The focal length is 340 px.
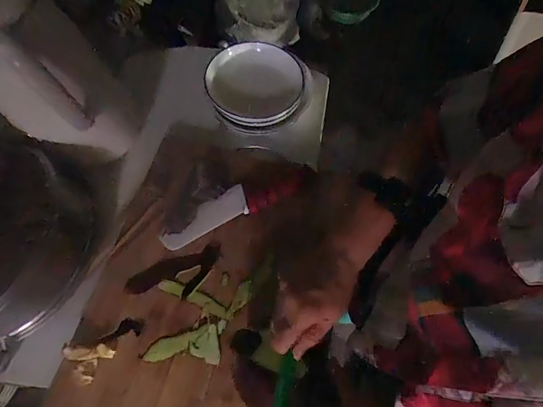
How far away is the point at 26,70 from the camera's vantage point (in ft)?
1.345

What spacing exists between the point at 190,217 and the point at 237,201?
0.259 feet

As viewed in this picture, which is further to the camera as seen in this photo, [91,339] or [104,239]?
[104,239]

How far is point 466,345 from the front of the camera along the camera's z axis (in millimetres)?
235

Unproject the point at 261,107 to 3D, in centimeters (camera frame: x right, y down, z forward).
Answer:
(-1.9, -18.5, 66.4)

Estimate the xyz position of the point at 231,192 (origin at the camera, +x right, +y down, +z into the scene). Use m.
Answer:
(-0.065, -0.019, 0.576)

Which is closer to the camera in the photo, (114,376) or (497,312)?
(497,312)

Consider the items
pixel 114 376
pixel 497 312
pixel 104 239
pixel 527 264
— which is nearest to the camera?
pixel 527 264

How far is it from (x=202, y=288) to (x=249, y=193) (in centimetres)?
16.4

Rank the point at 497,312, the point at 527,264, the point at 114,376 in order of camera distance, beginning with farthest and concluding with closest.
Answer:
the point at 114,376 > the point at 497,312 > the point at 527,264

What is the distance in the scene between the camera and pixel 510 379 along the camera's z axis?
196 mm

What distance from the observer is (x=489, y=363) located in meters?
0.214

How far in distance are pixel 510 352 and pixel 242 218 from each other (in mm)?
418

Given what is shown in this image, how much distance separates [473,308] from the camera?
0.232m

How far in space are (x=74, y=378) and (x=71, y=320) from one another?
0.091 meters

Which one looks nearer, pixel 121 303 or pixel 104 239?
pixel 121 303

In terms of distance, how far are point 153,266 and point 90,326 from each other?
0.114m

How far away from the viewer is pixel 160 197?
0.573 m

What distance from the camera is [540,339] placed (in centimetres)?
18.4

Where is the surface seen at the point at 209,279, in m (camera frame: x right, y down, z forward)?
(-0.094, 0.115, 0.537)

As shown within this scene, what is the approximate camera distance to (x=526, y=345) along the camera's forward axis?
191mm

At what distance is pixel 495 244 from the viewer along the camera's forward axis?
0.717 ft

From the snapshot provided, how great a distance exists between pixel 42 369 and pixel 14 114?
0.361 m
